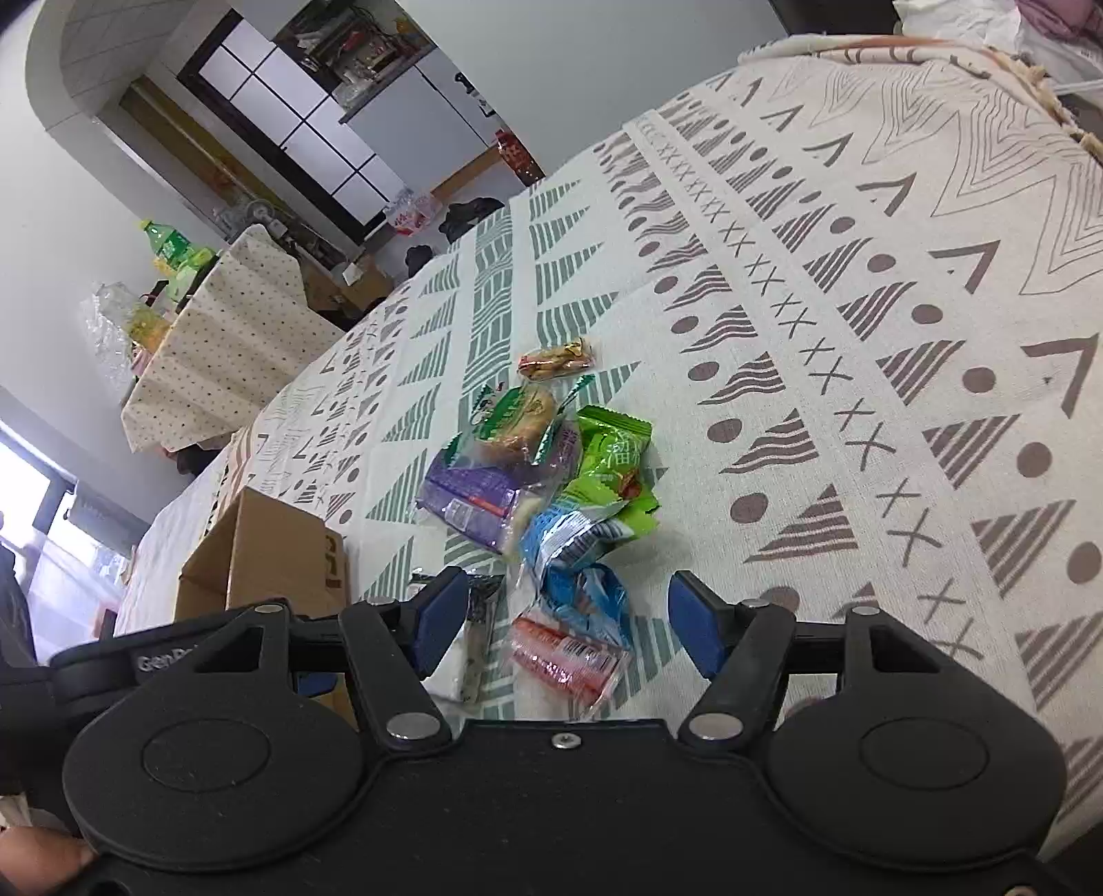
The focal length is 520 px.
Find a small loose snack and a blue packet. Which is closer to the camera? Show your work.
Small loose snack: pixel (555, 359), depth ≈ 34.1 cm
Blue packet: pixel (586, 600), depth ≈ 20.3 cm
Comparison: 20.3 < 34.1
Closer: blue packet
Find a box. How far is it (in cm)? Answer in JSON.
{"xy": [268, 552], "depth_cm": 30.6}
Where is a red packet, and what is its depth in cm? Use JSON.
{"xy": [562, 655], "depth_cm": 21.4}
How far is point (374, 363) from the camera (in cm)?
59.4
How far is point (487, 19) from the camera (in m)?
1.082
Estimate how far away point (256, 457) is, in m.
0.732
